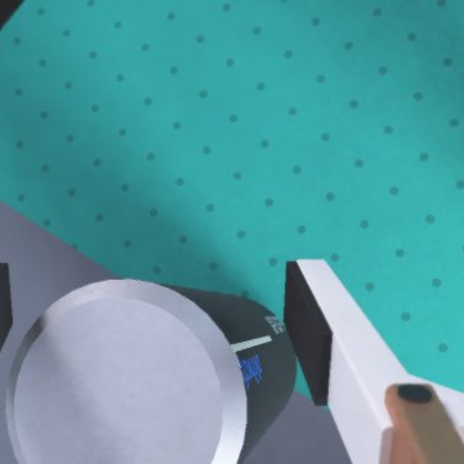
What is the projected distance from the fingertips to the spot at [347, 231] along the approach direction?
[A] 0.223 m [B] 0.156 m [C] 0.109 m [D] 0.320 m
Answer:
[C] 0.109 m
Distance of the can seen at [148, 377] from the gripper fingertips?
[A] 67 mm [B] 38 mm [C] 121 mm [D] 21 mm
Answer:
[D] 21 mm
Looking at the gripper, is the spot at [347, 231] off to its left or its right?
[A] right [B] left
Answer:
[A] right
